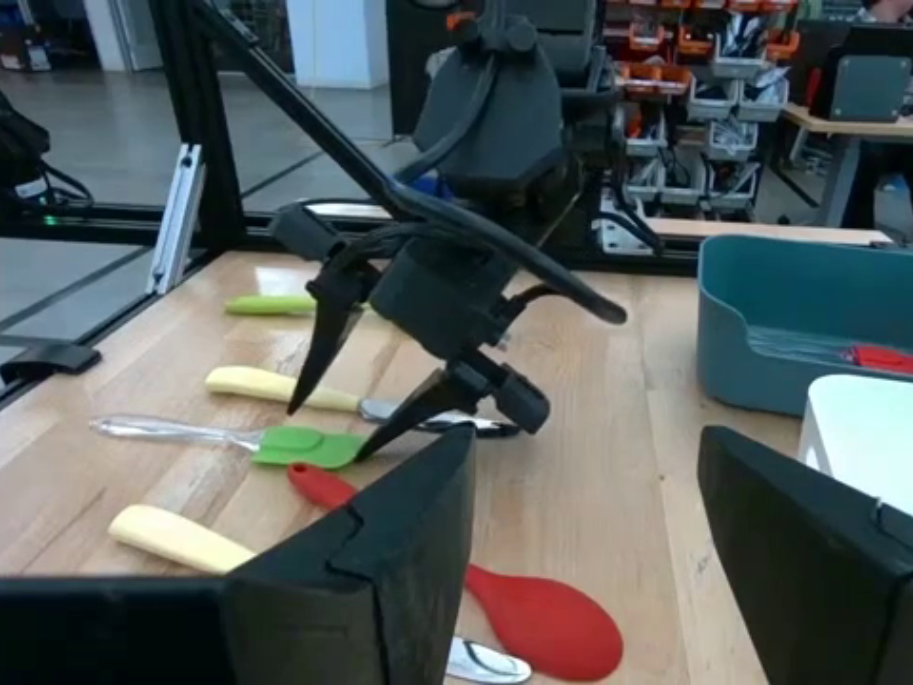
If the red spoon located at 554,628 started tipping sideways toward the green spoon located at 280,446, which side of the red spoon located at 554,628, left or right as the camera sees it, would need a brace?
left
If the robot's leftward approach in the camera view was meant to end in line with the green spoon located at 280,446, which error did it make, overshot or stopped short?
stopped short
